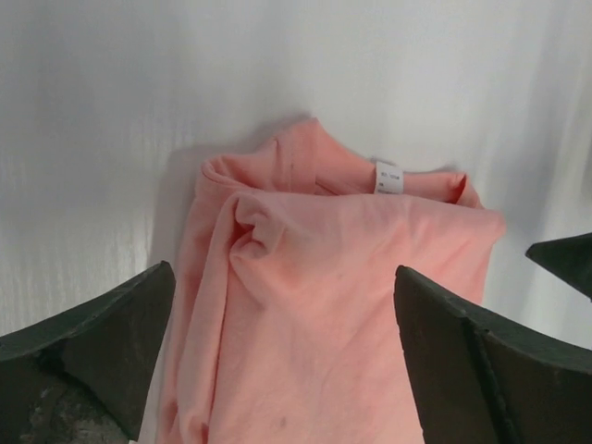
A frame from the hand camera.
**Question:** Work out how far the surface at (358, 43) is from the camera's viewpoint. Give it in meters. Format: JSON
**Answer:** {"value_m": 0.235}

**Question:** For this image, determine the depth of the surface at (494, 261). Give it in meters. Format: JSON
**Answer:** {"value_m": 0.393}

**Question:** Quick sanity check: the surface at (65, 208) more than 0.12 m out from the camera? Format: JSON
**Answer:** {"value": true}

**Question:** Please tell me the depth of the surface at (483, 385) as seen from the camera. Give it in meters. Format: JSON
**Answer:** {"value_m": 0.083}

